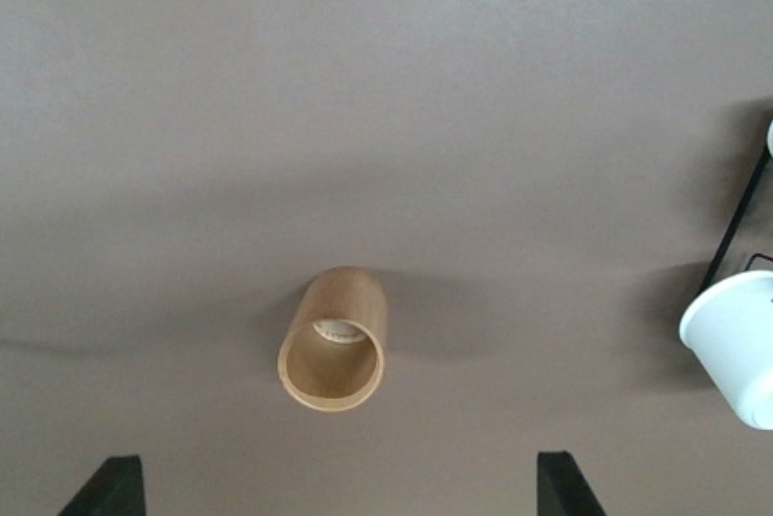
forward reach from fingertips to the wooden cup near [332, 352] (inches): 16
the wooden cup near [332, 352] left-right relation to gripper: left
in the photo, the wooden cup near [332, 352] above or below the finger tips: above
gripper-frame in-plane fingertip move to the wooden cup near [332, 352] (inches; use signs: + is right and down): [-1, 4]
